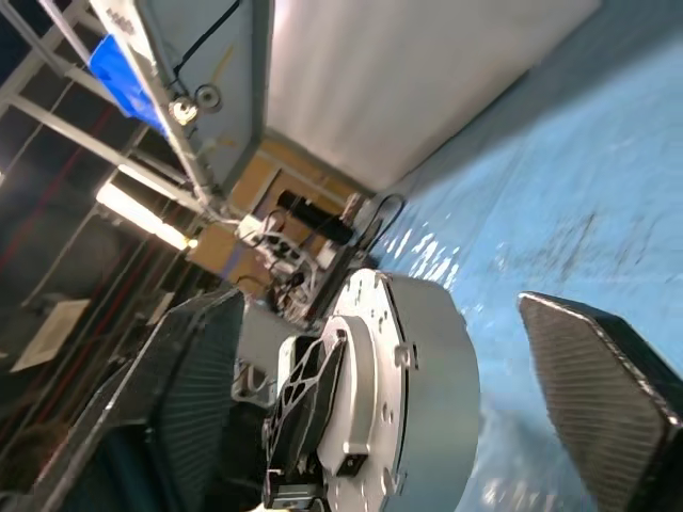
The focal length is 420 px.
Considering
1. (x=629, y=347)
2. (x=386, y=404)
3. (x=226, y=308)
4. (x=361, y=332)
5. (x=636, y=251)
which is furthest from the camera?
(x=636, y=251)

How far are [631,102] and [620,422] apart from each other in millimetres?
365

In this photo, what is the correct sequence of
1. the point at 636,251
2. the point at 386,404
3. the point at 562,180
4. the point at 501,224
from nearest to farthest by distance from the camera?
the point at 386,404
the point at 636,251
the point at 562,180
the point at 501,224

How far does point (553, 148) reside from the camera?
0.421 metres

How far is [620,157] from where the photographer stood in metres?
0.312

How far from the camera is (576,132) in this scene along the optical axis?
15.56 inches

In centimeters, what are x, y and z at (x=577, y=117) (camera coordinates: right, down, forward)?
(23.8, -14.0, 41.0)

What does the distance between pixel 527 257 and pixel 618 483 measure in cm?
30.6

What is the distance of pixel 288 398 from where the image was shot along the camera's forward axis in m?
0.171

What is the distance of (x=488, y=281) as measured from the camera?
390 millimetres

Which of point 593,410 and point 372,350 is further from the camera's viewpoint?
point 372,350

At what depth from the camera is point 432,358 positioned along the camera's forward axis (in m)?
0.113

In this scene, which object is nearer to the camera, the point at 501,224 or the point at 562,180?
the point at 562,180

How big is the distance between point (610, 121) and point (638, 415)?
0.369m

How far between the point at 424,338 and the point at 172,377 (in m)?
0.071

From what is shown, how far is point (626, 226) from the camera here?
0.871 feet

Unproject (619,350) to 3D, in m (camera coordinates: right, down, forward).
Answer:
(0.048, 0.015, 0.071)

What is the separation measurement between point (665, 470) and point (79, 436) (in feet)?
0.280

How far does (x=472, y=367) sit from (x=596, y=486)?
0.042 metres

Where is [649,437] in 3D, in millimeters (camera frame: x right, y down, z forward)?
(47, 27, 63)

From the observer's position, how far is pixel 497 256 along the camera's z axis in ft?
1.308

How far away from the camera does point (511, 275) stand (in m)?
0.357

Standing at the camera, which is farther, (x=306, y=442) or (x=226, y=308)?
(x=306, y=442)
